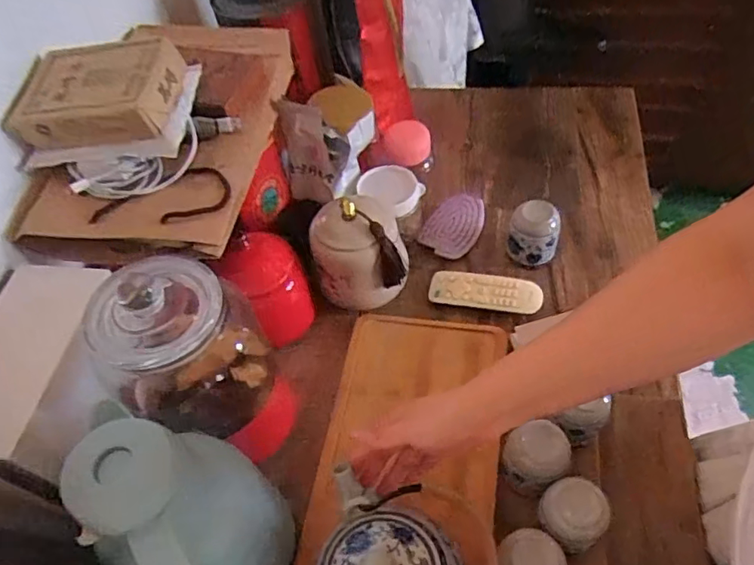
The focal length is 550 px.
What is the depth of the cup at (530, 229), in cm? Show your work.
Opposite edges: (533, 199), (533, 269)
Real size ~ 9.3 cm
Size in pixels = 269 - 199 = 70 px
Depth = focal length * real size / size in pixels = 550 * 9.3 / 70 = 73.1 cm
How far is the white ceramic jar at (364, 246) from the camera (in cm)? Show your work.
Opposite edges: (358, 195), (358, 313)
Real size ~ 14.6 cm
Size in pixels = 313 - 195 = 118 px
Depth = focal length * real size / size in pixels = 550 * 14.6 / 118 = 68.1 cm
